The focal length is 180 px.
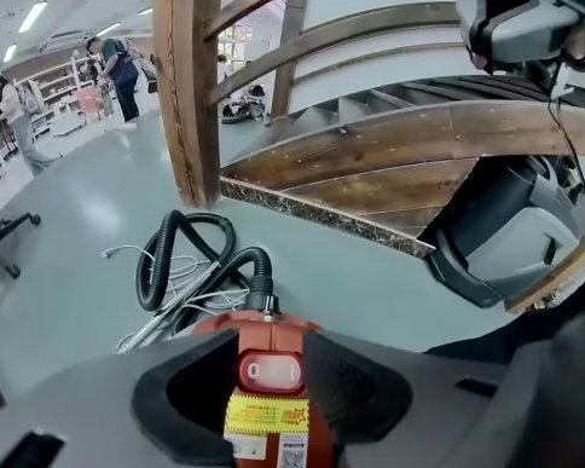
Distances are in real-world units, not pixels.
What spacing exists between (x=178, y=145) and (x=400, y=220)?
956mm

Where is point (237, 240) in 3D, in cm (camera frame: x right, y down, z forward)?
(-22.5, 2.4, 72.2)

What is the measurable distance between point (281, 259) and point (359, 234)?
409 mm

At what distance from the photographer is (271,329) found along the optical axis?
145 millimetres

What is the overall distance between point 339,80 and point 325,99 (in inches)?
8.47

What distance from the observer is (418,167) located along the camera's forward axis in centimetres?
59.0

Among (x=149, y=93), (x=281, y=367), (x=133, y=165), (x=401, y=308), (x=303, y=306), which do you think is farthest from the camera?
(x=149, y=93)

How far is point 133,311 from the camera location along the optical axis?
42.2 centimetres

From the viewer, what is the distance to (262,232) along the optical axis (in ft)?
2.541

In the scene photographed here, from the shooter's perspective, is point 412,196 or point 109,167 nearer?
point 412,196

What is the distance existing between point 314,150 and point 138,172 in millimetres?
1085

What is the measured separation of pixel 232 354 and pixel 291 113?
2.054 meters

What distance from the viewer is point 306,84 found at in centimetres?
146.6

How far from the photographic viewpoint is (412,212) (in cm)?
71.8

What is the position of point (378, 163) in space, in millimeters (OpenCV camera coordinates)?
(317, -256, 626)

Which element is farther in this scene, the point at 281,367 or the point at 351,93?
the point at 351,93

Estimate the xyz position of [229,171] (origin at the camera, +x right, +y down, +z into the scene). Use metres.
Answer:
(-0.287, -0.294, 0.789)

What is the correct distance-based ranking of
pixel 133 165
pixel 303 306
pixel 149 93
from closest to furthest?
pixel 303 306 → pixel 133 165 → pixel 149 93

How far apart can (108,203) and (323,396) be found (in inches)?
46.57

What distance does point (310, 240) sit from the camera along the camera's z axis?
0.800 meters

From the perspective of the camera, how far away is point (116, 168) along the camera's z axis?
896 mm

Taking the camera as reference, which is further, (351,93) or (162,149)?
(351,93)

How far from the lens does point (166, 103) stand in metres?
0.453
